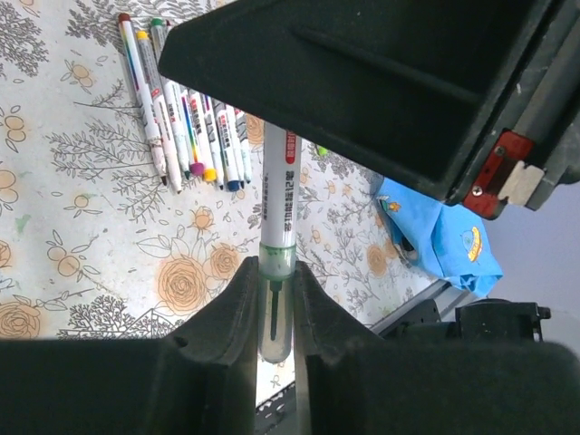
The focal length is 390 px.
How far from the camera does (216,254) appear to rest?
0.307m

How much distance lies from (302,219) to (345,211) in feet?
0.251

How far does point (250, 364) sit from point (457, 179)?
6.5cm

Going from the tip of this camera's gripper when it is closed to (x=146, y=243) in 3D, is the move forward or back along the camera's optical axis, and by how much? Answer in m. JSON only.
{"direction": "forward", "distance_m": 0.120}

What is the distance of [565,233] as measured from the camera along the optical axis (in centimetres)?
58.7

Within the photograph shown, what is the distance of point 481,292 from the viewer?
60.0 centimetres

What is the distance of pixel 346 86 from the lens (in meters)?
0.099

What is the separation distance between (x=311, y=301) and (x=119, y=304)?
18.7 centimetres

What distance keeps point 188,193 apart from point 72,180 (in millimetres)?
83

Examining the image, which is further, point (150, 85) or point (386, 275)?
point (386, 275)

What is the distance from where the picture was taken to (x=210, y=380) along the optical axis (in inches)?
1.83

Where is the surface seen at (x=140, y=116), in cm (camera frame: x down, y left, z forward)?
(-7.6, 11.2, 29.0)

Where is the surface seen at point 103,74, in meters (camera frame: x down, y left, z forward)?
(-0.102, 0.134, 0.277)

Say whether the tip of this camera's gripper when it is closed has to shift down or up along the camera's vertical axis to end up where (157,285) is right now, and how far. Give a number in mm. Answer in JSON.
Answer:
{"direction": "down", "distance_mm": 27}

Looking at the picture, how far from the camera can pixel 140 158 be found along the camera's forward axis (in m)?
0.281

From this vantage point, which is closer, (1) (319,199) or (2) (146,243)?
(2) (146,243)

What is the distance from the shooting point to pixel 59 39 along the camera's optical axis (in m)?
0.261

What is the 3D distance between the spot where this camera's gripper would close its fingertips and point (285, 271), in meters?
0.027

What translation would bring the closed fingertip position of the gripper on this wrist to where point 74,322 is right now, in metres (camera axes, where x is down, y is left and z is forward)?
(0.041, 0.122, 0.076)

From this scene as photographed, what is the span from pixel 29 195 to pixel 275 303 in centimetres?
18.4

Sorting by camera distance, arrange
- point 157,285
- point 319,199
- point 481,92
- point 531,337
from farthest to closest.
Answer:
point 319,199 > point 531,337 > point 157,285 > point 481,92

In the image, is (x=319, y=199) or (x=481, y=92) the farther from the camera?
(x=319, y=199)

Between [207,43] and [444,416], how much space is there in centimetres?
9.7

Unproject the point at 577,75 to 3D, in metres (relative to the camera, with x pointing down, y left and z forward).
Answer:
(-0.031, -0.062, 0.084)

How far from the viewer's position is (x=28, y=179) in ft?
0.744

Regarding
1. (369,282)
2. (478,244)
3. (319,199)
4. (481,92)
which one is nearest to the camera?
(481,92)

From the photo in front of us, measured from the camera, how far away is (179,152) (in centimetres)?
30.0
